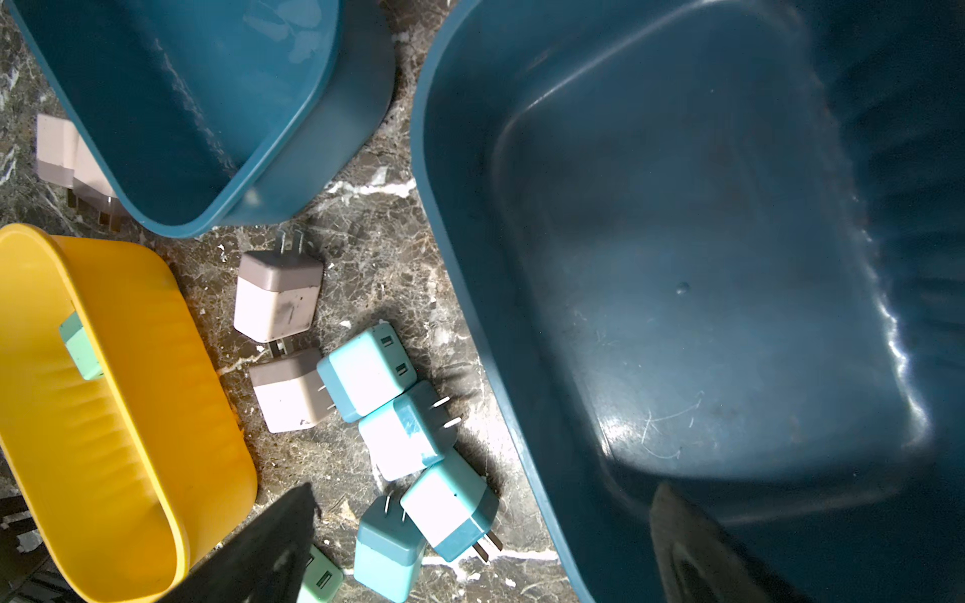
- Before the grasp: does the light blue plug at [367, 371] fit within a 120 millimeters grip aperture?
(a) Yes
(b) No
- (a)
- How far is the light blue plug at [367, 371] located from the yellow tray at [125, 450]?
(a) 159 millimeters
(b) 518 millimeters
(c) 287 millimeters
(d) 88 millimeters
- (c)
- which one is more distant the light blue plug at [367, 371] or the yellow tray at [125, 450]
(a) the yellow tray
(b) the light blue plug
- (a)
